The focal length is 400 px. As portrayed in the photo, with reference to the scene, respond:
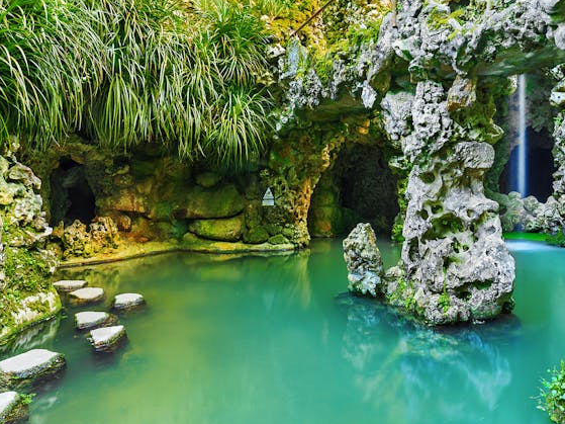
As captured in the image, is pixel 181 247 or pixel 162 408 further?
pixel 181 247

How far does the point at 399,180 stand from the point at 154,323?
5.96 metres

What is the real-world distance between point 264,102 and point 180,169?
7.31ft

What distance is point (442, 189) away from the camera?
3.95 metres

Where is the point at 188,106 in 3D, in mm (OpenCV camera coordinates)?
(-1446, -1632, 6330)

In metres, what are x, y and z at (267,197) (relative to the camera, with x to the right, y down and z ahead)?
(-0.29, -0.28, 8.03)

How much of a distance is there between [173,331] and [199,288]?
1.46 metres

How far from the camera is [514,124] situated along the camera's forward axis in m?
12.3

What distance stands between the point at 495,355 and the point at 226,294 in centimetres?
324

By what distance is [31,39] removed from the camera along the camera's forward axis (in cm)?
420

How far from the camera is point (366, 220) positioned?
11.7m

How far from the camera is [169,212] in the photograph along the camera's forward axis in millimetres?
8159

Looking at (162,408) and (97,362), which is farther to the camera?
(97,362)

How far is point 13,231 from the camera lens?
4.30 m

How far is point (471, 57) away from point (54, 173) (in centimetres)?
759

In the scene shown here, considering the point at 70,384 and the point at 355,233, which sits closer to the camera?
the point at 70,384

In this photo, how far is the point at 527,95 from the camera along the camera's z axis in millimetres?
11995

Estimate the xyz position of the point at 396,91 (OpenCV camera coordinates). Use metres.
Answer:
(1.25, -1.31, 4.32)

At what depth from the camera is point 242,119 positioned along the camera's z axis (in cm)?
674

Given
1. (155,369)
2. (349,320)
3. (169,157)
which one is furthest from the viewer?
(169,157)

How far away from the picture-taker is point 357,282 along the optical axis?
500 cm

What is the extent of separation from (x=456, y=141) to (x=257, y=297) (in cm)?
308

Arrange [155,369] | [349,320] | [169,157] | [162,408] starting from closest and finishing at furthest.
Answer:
[162,408]
[155,369]
[349,320]
[169,157]
